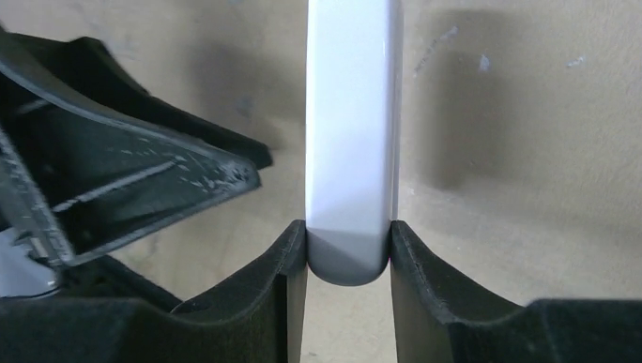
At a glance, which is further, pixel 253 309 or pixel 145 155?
pixel 145 155

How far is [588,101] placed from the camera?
158mm

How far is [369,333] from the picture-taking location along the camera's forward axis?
9.84 inches

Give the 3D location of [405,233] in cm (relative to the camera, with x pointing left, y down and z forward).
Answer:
(-2.6, 1.6, 12.5)

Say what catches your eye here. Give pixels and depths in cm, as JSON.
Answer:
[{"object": "white oblong bar", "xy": [354, 114], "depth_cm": 12.6}]

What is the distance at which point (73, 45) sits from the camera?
0.738 ft

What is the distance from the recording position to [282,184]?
264 mm

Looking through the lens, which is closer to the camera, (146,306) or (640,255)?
(146,306)

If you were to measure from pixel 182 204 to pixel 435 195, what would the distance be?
0.395 feet

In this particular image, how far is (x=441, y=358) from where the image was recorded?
0.202 feet

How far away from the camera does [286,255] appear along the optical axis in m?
0.108

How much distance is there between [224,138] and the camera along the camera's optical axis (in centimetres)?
23.4

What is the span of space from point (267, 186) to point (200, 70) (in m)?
0.091

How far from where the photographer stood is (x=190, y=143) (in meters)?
0.175

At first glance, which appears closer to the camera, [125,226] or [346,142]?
[346,142]

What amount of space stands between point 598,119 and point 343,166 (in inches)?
4.41

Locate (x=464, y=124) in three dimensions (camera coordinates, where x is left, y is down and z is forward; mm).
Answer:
(-68, -27, 189)

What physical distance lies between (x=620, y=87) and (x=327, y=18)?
12.0 cm
